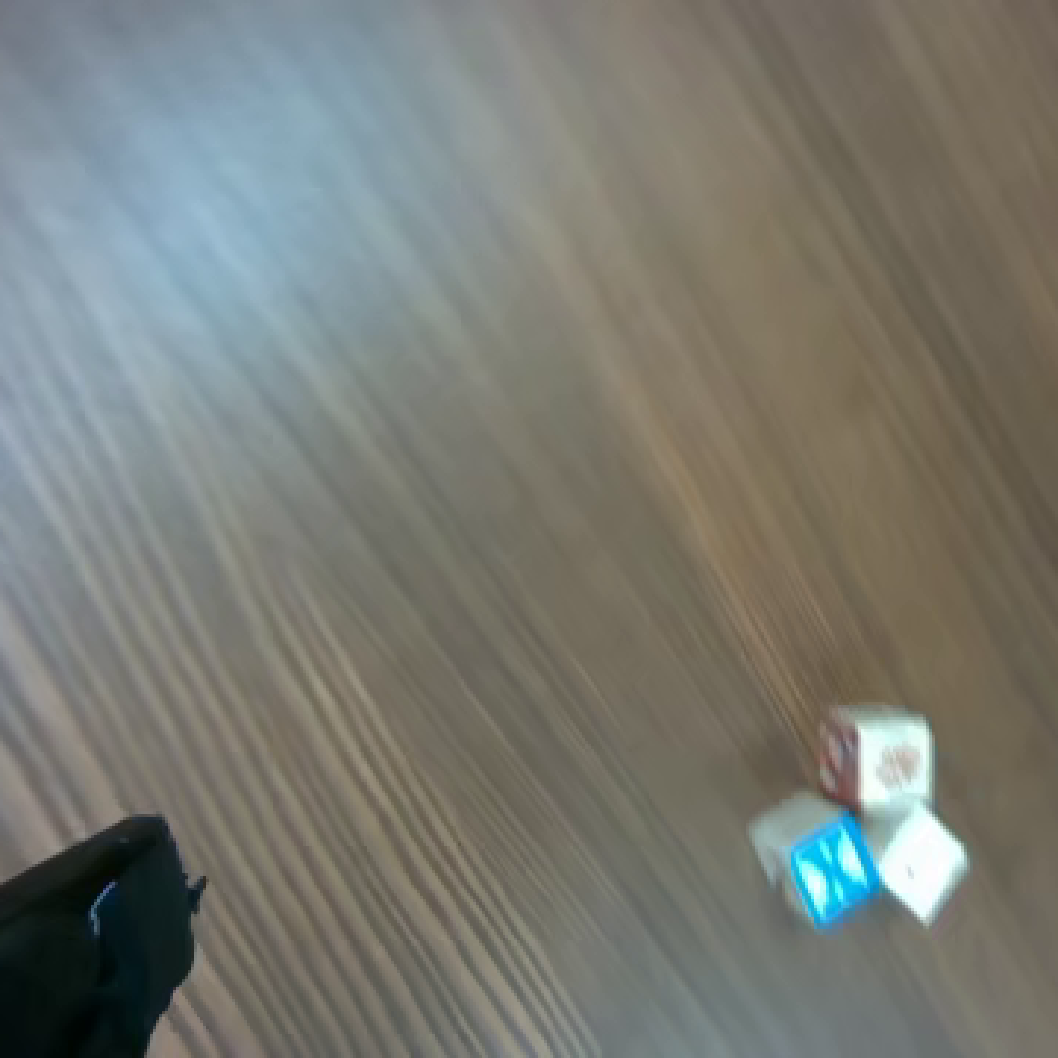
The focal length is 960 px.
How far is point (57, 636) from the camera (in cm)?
28.5
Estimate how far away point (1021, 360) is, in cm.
40.8
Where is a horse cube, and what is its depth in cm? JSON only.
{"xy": [874, 736], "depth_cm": 34.7}
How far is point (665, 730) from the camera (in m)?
0.350
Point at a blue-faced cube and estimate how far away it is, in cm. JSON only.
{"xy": [809, 839], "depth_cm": 33.8}
